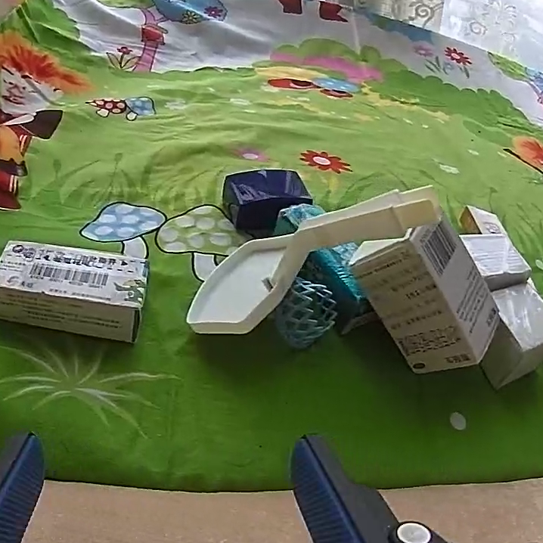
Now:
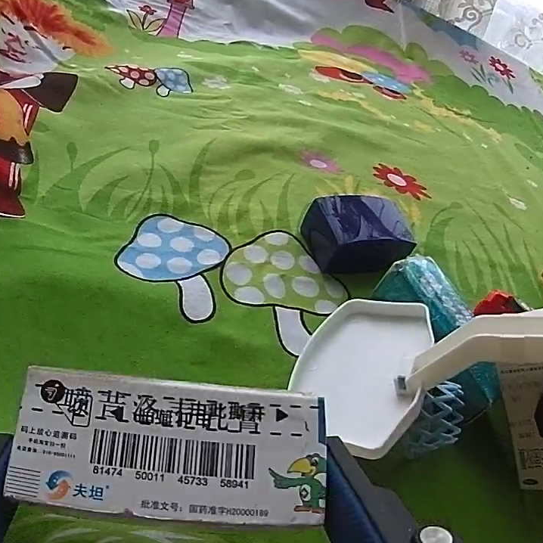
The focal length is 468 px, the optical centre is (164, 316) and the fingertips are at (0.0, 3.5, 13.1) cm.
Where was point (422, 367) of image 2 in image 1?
[279, 268]
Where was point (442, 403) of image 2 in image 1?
[304, 296]
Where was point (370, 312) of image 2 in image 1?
[263, 248]
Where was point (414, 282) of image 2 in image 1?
[295, 221]
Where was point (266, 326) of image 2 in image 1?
[185, 264]
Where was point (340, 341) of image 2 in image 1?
[238, 269]
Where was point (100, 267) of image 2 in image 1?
[69, 235]
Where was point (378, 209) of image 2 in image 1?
[276, 176]
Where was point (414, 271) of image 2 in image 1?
[295, 214]
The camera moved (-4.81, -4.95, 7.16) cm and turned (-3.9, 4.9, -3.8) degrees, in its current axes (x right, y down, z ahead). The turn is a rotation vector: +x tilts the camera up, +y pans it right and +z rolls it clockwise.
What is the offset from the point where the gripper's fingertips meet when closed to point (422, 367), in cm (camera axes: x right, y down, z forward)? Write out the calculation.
Same point in image 1: (279, 268)
Lens distortion: too large to triangulate
Depth ~ 13.3 cm
Right of the camera ~ 8.2 cm
Down from the camera ~ 1.6 cm
From the fingertips = (right, down, depth) - fingertips = (8.2, 1.6, 13.3) - (0.0, 3.5, 13.1) = (8.2, -1.9, 0.2) cm
Between the fingers? no
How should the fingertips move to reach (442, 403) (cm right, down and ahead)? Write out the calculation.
Same point in image 1: (304, 296)
Lens distortion: too large to triangulate
Depth ~ 13.6 cm
Right of the camera ~ 9.4 cm
Down from the camera ~ 2.9 cm
From the fingertips = (right, down, depth) - fingertips = (9.4, 2.9, 13.6) - (0.0, 3.5, 13.1) = (9.4, -0.6, 0.5) cm
Between the fingers? no
